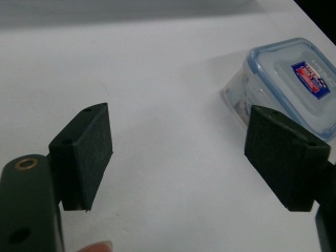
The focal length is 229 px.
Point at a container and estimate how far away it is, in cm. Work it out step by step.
Position in the image: (299, 85)
Edges: (247, 52), (332, 138)
Size in pixels = √((332 - 247)² + (138 - 52)²) = 121 px
Actual size ≈ 8.9 cm
Depth = focal length · actual size / size in pixels = 229 · 8.9 / 121 = 16.8 cm
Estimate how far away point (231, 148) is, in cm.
18.9
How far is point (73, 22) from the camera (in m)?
0.18
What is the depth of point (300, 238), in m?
0.17
